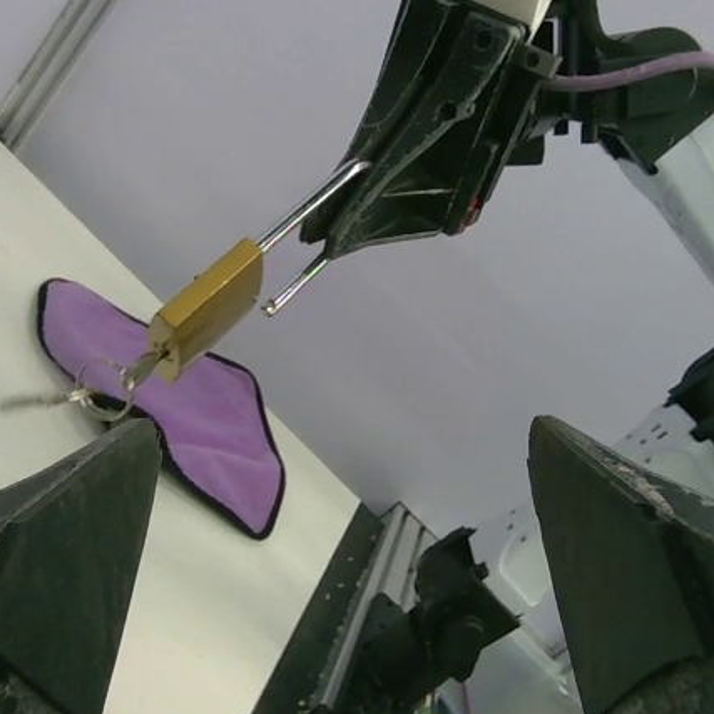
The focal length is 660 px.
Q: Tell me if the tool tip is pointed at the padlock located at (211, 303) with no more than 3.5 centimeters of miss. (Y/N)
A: N
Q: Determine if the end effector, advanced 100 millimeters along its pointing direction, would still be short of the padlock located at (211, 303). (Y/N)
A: N
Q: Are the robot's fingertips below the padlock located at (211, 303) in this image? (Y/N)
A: Y
